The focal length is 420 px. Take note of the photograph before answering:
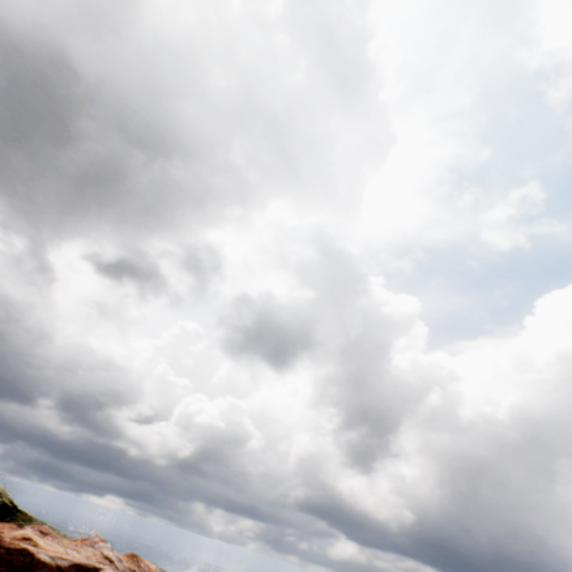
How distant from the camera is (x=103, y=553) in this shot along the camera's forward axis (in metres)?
34.7

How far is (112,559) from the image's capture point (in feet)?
115

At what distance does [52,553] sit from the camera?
1054 inches

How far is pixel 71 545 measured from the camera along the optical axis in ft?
110

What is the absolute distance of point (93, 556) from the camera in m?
33.0

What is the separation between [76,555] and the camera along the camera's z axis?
103 feet
